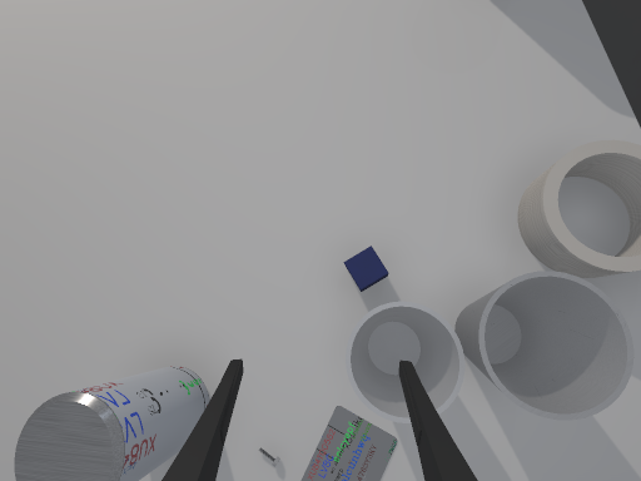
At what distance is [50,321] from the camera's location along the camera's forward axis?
35.3 centimetres

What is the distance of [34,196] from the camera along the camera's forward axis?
38.1cm

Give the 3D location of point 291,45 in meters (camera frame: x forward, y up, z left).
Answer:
(0.378, 0.195, 0.029)

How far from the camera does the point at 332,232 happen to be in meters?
0.336

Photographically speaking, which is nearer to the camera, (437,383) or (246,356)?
(437,383)

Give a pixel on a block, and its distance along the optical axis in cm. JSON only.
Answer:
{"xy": [366, 268], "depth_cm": 30.0}

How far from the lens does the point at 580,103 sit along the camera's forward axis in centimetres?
33.0

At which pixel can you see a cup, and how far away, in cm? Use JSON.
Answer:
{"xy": [550, 345], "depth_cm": 25.7}

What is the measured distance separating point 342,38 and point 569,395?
0.348 meters

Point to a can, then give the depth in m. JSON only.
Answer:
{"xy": [112, 429], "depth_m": 0.206}

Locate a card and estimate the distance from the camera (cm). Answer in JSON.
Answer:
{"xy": [351, 450], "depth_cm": 29.9}

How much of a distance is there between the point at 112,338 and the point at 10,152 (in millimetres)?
233

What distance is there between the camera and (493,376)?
0.197 metres

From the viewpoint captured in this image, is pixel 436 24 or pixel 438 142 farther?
pixel 436 24

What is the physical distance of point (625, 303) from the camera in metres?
0.295

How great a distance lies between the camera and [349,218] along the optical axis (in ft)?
1.103

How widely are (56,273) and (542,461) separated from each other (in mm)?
446

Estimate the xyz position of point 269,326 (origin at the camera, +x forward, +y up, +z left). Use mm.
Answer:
(326, -74, 44)

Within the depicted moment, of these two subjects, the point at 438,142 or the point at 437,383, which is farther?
the point at 438,142

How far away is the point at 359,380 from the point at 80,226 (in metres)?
0.308

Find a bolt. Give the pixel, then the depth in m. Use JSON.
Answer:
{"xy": [271, 457], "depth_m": 0.301}

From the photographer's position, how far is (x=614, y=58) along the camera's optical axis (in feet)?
2.163
